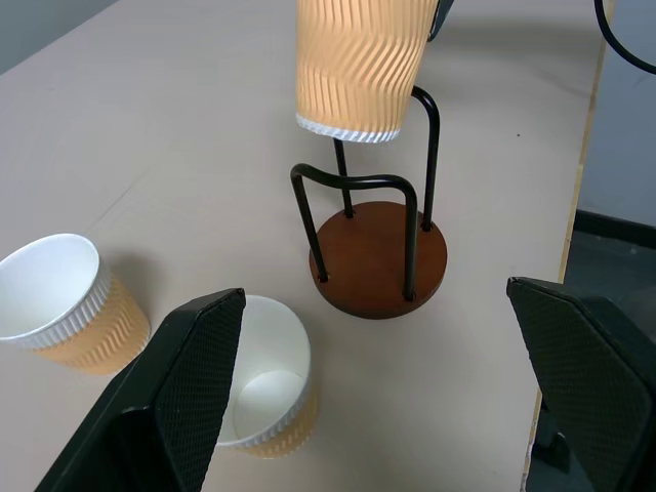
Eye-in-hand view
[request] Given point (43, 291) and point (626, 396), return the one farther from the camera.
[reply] Point (43, 291) sits farther back.
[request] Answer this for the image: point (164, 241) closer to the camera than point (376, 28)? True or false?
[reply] False
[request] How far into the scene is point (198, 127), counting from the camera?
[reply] I'd say 44.0 centimeters.
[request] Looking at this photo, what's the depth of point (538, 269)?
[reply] 29.4 centimeters from the camera.
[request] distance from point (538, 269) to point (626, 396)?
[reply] 25.5 centimeters
